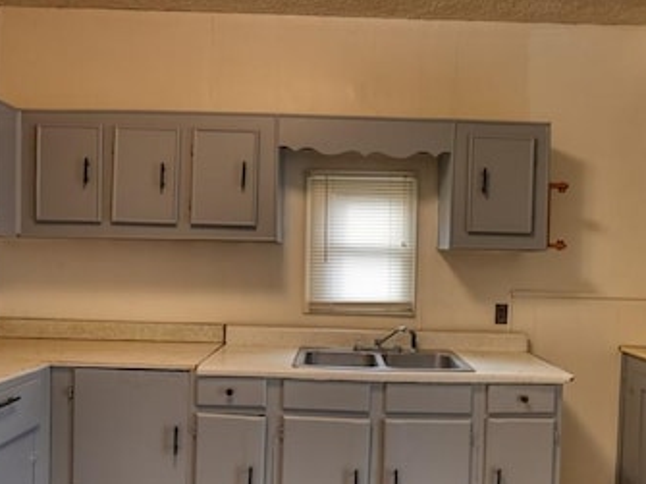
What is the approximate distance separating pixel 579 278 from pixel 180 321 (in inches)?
88.5

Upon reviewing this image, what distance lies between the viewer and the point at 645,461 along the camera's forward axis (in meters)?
2.62

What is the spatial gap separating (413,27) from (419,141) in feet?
2.55

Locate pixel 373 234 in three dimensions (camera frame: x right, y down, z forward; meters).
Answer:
(0.29, -0.04, 3.03)

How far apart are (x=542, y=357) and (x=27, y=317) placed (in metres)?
2.87

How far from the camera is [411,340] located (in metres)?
2.89

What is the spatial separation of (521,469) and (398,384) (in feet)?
2.20

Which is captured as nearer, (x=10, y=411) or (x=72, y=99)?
(x=10, y=411)

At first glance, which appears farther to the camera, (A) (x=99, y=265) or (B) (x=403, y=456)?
(A) (x=99, y=265)

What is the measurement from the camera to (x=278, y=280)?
304 centimetres

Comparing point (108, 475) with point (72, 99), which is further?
point (72, 99)

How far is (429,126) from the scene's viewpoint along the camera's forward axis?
2705 mm

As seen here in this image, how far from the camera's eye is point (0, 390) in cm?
209

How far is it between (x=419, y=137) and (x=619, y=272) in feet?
4.59

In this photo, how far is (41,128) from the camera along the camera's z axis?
2786mm

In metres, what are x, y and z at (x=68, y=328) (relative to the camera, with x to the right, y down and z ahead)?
(-1.39, 0.48, 3.01)

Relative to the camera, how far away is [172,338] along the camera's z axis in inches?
118

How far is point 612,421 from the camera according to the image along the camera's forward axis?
2.91 metres

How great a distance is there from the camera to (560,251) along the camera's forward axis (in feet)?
9.78

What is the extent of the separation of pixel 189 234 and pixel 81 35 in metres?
1.33

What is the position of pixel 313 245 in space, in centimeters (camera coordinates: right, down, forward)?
(-5, 3, 303)
